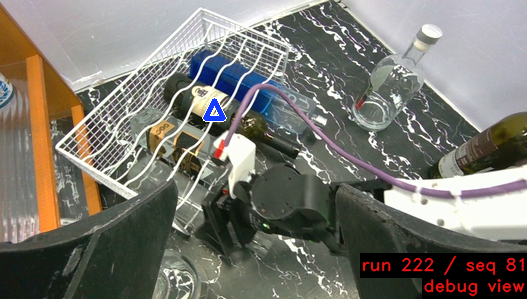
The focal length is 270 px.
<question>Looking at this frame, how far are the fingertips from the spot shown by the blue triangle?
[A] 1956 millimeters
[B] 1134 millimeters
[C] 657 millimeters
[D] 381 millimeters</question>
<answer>D</answer>
